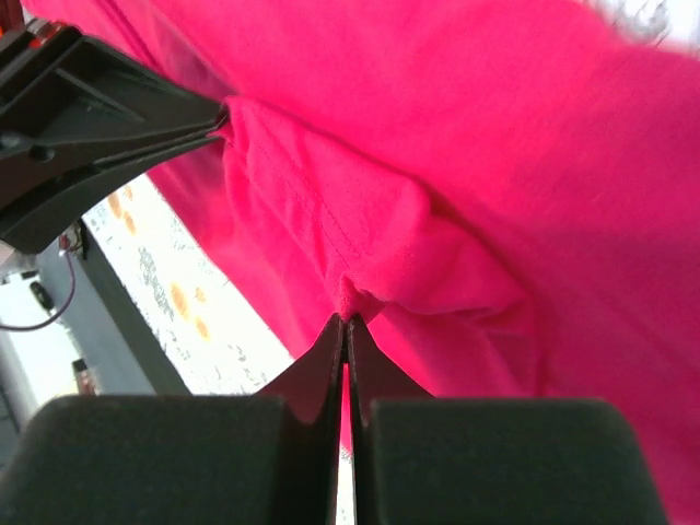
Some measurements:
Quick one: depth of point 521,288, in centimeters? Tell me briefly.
Seen from the camera, point 521,288 lies at a depth of 13.8 cm.

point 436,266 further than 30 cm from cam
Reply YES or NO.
NO.

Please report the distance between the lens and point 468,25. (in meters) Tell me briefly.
Point 468,25 has a depth from the camera of 0.125 m.

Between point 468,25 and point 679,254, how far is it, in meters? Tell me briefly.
As the crow flies, point 679,254 to point 468,25 is 0.085 m.

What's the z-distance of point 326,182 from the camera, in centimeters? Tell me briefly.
The z-distance from the camera to point 326,182 is 17.7 cm.

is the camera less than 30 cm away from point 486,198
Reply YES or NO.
YES.

